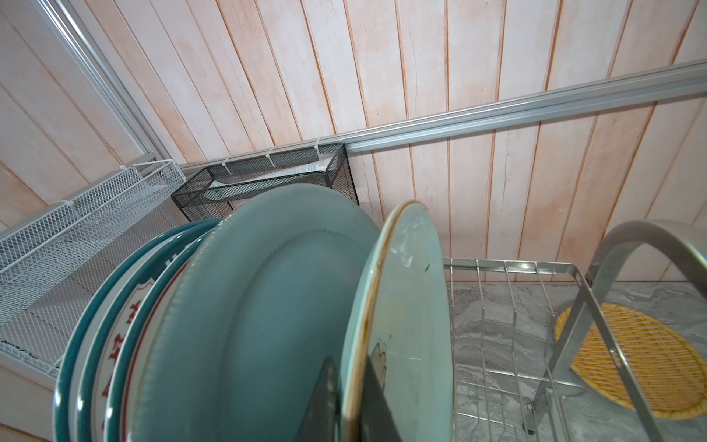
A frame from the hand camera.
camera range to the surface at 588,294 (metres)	0.194
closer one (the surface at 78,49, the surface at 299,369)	surface at 299,369
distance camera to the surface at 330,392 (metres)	0.074
